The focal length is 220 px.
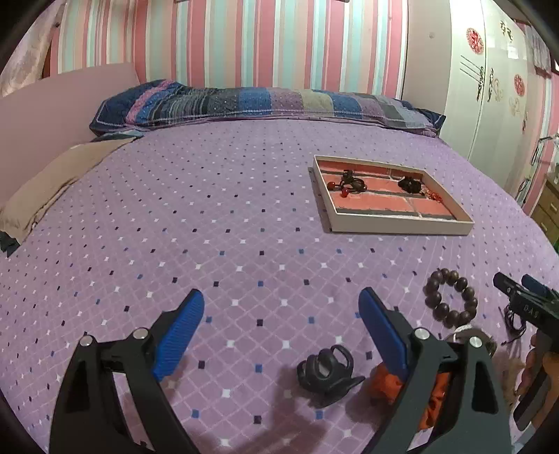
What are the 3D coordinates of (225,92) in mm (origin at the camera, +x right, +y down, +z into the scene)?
(-325, -829, 1079)

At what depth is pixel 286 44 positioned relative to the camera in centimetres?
118.6

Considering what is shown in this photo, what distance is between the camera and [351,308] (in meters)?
0.22

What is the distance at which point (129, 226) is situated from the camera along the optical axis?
1.040 ft

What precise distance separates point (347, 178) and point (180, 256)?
14.64 inches

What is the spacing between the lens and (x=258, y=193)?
1.341 feet

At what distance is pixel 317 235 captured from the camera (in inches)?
12.53

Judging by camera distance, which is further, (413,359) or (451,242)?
(451,242)

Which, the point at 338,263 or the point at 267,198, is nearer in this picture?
the point at 338,263

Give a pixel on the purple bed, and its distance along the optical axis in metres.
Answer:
(175, 209), 0.362 metres

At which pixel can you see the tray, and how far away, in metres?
[398,228], 0.321 metres

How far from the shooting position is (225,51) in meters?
1.19

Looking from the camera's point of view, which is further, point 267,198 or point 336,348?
point 267,198

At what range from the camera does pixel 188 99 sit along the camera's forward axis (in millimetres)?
963

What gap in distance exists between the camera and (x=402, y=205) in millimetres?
400

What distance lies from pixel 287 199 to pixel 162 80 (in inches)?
64.82

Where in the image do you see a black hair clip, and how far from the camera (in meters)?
(327, 374), 0.135 meters

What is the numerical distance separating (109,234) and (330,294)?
1.231 ft

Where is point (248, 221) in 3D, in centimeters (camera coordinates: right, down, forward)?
(-5.0, -1.2, 34.2)

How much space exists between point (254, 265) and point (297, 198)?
176 mm
